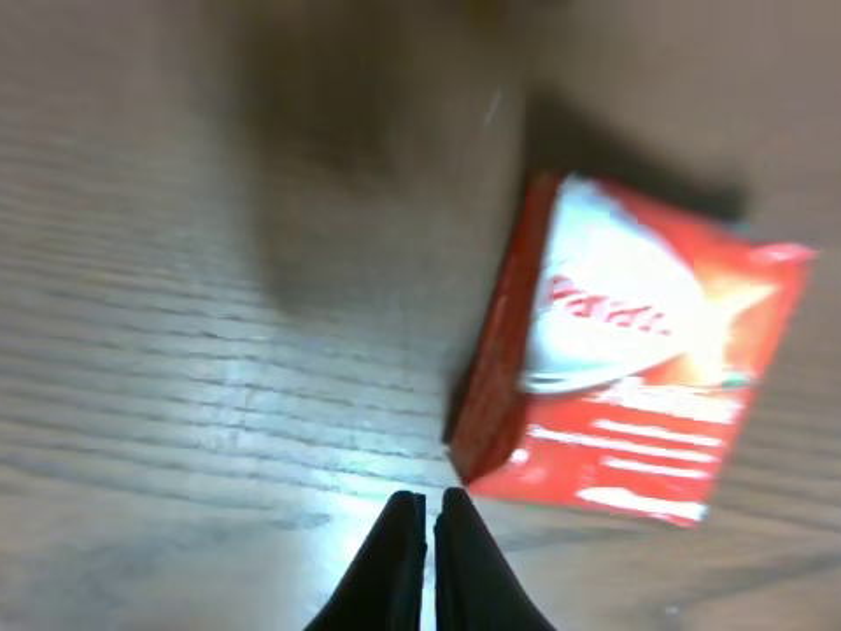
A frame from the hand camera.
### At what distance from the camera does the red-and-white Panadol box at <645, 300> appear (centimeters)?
13.8 centimeters

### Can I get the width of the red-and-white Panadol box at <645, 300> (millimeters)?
72 millimeters

